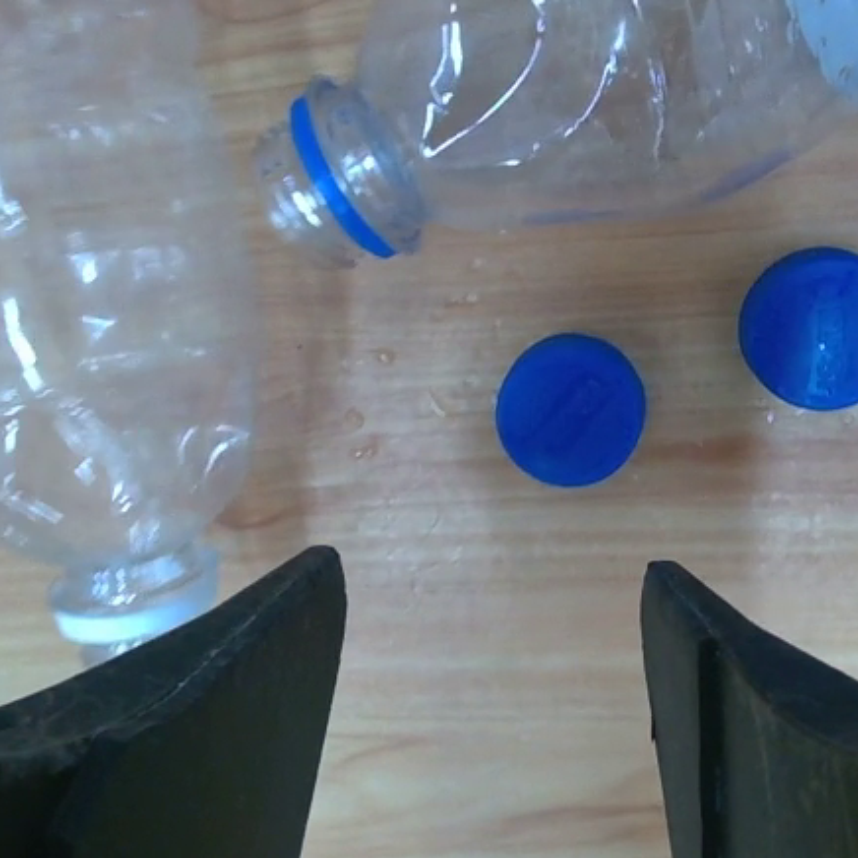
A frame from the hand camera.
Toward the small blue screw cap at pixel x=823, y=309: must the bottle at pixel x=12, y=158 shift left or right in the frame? Right.
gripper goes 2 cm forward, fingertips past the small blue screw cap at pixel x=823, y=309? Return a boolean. False
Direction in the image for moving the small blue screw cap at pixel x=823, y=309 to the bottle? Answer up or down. Up.
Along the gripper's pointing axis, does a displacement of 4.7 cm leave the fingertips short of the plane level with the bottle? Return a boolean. False
